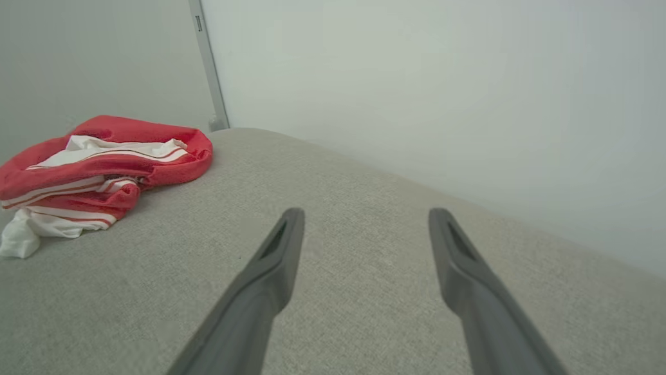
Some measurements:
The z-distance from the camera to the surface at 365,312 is 9.0 inches.
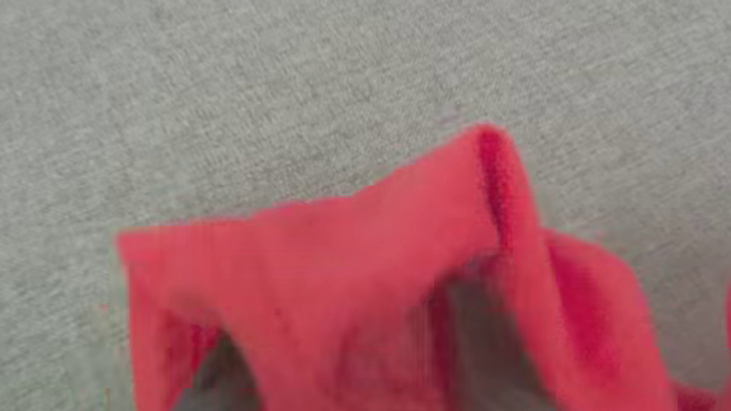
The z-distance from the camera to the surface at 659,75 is 6.6 inches.
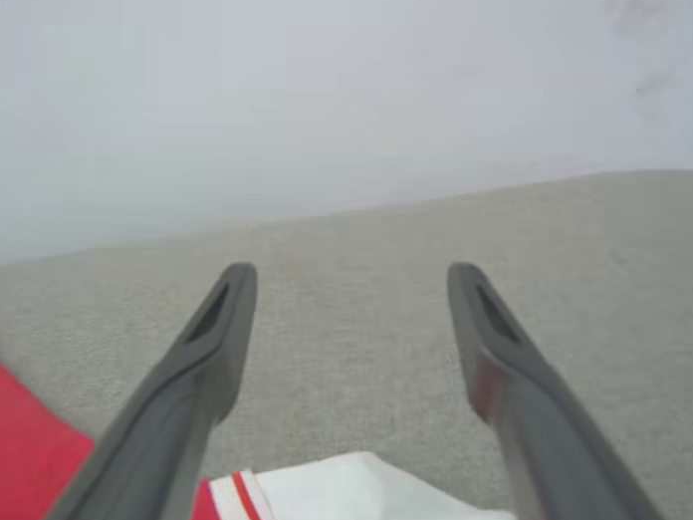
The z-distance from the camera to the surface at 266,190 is 23.3 inches.
